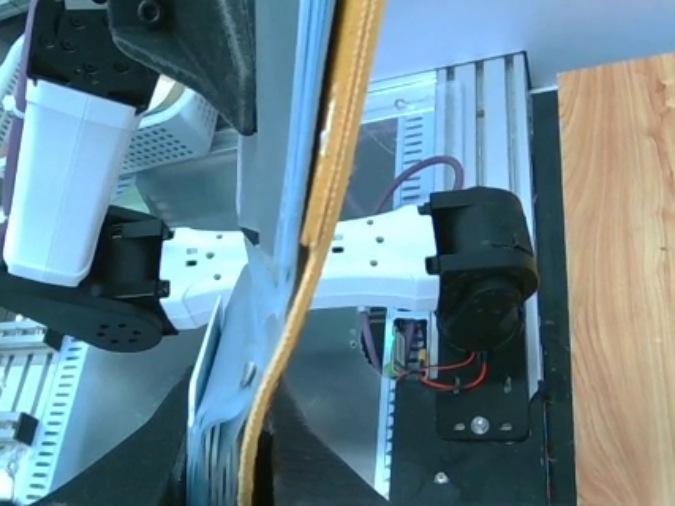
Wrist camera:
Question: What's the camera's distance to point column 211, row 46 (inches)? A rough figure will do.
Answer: Along the camera's viewing axis, point column 211, row 46 is 6 inches out.

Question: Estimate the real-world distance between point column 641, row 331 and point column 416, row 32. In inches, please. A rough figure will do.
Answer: The Euclidean distance from point column 641, row 331 to point column 416, row 32 measures 15 inches.

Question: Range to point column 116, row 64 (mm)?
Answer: Looking through the camera, point column 116, row 64 is about 299 millimeters away.

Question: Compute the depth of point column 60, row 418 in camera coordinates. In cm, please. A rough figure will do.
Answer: The camera is separated from point column 60, row 418 by 68 centimeters.

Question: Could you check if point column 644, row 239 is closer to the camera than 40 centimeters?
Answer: no

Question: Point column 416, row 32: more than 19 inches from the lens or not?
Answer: yes

